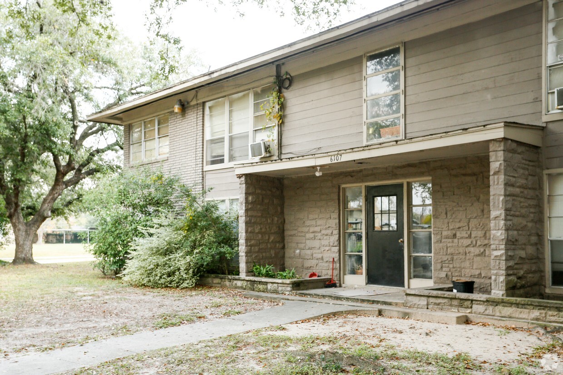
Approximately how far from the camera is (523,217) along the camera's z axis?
745 centimetres

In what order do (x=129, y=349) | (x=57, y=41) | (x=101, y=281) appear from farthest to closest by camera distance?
(x=57, y=41), (x=101, y=281), (x=129, y=349)

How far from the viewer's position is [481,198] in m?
8.59

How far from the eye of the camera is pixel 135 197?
44.2ft

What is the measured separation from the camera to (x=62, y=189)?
20953 mm

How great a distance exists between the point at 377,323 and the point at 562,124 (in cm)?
413

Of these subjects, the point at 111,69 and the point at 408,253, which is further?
the point at 111,69

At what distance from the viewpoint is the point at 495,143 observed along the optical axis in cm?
723

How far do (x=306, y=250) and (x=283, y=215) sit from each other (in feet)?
3.57

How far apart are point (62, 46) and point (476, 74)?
50.2 ft

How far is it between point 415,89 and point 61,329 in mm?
7269

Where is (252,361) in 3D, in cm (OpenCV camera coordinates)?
(-30, 181, 515)

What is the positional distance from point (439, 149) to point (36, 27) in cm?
1643

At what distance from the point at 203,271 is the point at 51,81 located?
10.7 m

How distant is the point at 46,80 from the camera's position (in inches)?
701

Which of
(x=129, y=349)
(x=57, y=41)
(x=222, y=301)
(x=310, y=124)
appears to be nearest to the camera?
(x=129, y=349)

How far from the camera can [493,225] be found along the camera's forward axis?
7207mm

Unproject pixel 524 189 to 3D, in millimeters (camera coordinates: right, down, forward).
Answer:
(3679, 28, 7508)

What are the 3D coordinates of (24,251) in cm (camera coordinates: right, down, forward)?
(-1050, 261, 2022)

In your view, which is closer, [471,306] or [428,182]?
[471,306]

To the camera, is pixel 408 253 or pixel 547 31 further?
pixel 408 253

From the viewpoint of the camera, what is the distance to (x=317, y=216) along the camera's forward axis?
11344mm

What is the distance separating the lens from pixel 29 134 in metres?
18.3
